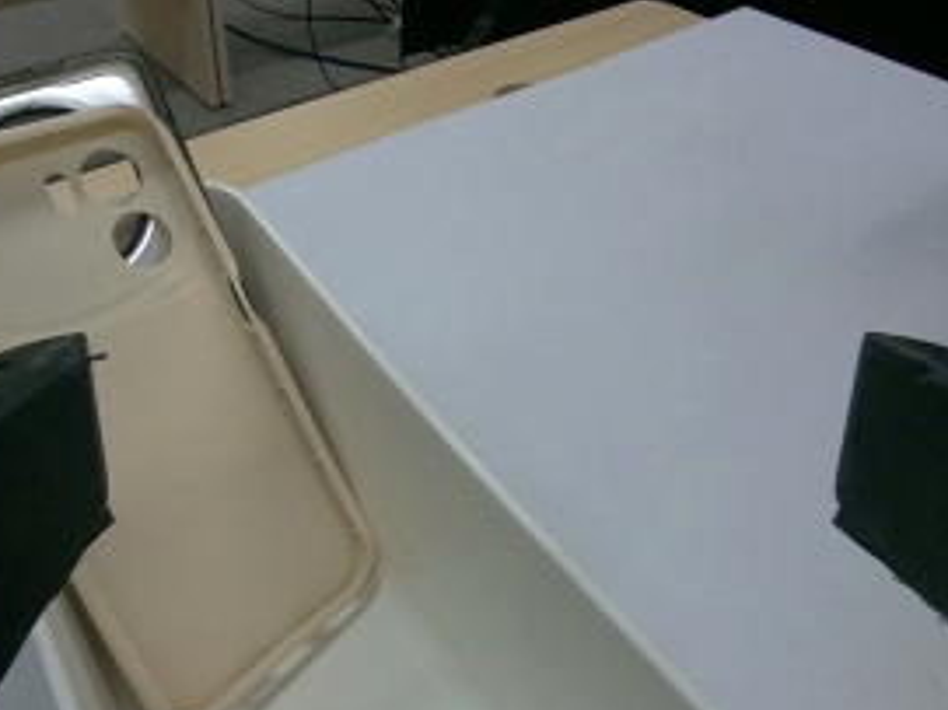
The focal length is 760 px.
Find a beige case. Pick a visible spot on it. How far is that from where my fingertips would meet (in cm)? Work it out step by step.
Where the fingertips would meet: pixel (472, 354), depth: about 11.4 cm
Beige case: pixel (57, 239), depth: about 21.7 cm
Ahead = object depth - fingertip depth = 21.7 - 11.4 = 10.3 cm
Right of the fingertips: about -11.0 cm
Down from the fingertips: about -2.6 cm
Total distance = sqrt(ahead^2 + right^2 + down^2) = sqrt(10.3^2 + (-11.0)^2 + (-2.6)^2) = 15.3 cm
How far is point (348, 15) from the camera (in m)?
2.139
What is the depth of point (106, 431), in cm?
21.5
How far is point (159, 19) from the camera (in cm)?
185.0
